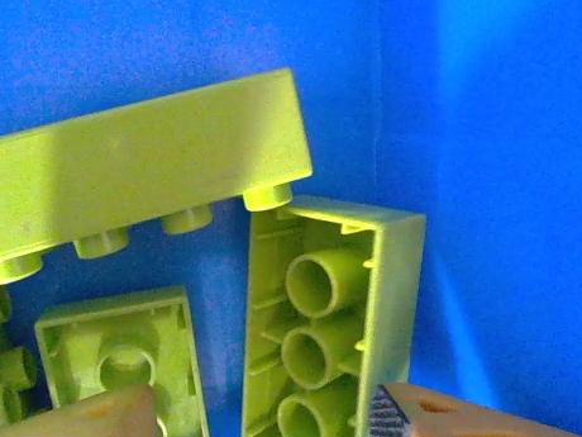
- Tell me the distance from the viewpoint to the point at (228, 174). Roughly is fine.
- 8 centimetres.
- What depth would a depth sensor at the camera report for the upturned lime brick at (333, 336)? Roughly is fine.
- 10 centimetres.
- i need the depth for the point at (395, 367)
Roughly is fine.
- 10 centimetres.
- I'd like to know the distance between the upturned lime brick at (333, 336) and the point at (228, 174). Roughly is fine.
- 4 centimetres.
